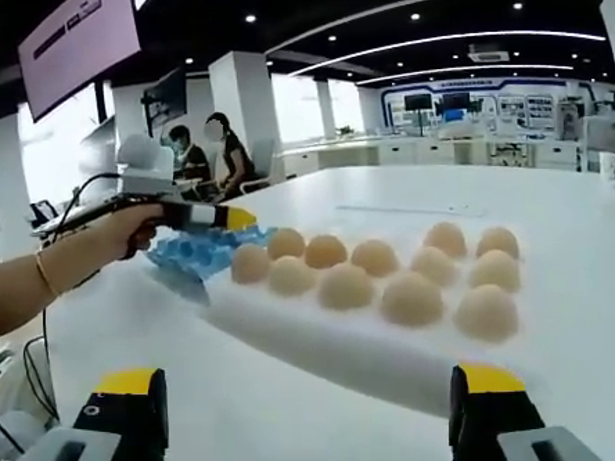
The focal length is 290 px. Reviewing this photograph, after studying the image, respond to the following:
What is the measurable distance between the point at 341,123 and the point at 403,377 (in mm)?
6231

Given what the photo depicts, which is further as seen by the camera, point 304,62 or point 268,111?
point 304,62

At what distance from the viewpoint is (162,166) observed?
1.076 ft

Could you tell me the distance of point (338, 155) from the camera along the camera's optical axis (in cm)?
361.3

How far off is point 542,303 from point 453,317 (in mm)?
126

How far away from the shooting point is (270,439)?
0.138 m

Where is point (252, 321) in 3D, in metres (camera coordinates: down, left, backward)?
(0.078, 0.047, -0.239)

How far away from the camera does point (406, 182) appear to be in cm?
80.1

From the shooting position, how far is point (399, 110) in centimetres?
595.8

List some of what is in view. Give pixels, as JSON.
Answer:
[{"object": "wall screen", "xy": [79, 38]}]

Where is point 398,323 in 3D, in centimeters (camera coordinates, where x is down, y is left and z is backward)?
(5.9, -5.8, -17.5)

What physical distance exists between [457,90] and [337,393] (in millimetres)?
7157

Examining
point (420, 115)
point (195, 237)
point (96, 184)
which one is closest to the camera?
point (195, 237)

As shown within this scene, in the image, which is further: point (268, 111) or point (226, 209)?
point (268, 111)

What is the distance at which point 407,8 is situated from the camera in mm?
3287

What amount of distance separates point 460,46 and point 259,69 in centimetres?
428.2

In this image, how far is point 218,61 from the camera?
4194 millimetres

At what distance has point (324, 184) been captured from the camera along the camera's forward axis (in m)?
0.945
